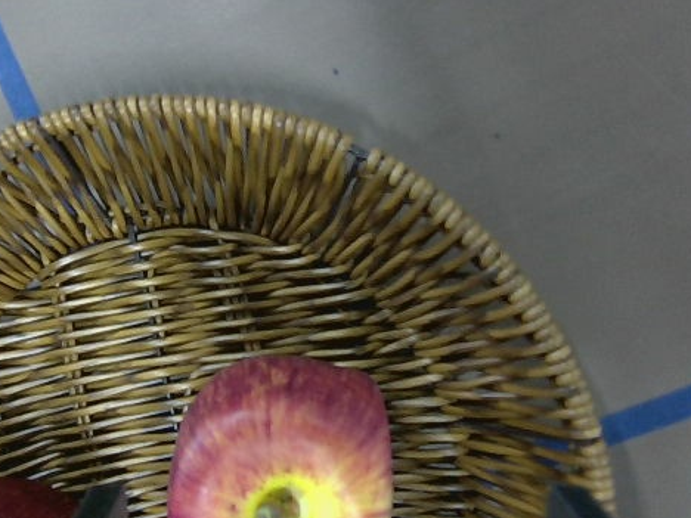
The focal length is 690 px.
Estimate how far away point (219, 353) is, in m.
0.238
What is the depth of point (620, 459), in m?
0.232
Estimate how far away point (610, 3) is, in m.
0.214
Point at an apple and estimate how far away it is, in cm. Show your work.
Position in the image: (282, 456)
Endpoints: (169, 485), (389, 503)
Apparent size = √((389 − 169)² + (503 − 485)²) = 221 px
Real size ≈ 5.9 cm
Distance = focal length × real size ÷ apparent size = 690 × 5.9 ÷ 221 = 18.4 cm
